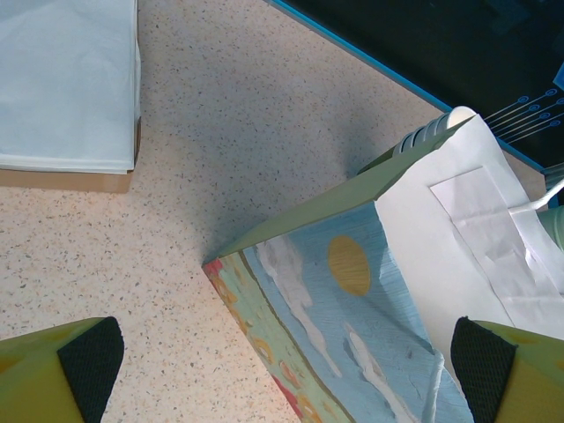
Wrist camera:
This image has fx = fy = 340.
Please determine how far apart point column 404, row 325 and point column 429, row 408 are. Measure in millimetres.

50

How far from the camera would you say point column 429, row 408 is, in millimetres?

161

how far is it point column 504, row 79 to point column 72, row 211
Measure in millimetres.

723

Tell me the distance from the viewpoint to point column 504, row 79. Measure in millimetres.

627

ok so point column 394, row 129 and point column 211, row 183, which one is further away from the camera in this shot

point column 394, row 129

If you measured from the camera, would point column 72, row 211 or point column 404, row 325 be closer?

point column 404, row 325

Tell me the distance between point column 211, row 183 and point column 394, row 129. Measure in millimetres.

347

